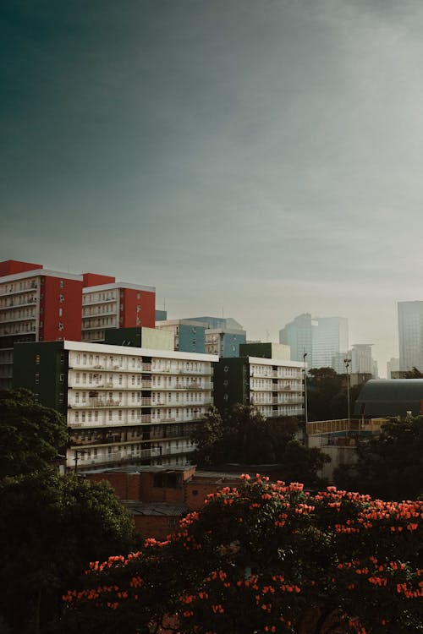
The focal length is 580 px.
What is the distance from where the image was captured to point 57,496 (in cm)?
2033

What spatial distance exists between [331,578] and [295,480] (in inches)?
1155

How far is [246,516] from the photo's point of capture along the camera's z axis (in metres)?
13.8

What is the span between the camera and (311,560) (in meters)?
13.9

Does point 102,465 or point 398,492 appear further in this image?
point 102,465

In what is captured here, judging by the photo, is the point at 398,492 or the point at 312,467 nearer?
the point at 398,492

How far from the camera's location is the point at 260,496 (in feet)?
46.4

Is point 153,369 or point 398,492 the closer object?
point 398,492

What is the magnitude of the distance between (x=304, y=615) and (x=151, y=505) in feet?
76.9

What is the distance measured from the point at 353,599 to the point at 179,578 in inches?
161

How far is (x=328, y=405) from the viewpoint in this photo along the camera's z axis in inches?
3083

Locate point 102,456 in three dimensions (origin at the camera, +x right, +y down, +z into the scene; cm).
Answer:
(-1004, 1286, 5403)

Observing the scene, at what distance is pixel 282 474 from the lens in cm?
4600

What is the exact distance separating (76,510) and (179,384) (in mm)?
45881

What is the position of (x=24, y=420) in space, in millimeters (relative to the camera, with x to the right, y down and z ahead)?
(-12926, 7181, 40531)

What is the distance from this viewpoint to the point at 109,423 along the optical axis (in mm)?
56531

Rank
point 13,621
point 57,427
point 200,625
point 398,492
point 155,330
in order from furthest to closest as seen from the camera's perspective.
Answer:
1. point 155,330
2. point 57,427
3. point 398,492
4. point 13,621
5. point 200,625

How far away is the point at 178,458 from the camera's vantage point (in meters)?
63.1

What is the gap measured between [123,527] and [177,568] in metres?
7.60

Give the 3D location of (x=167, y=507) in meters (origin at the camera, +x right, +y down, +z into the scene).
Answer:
(-2.65, 11.62, 35.62)

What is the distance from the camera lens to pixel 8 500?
2067cm

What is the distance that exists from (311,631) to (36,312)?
204ft

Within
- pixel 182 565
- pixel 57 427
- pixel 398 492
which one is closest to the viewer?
pixel 182 565
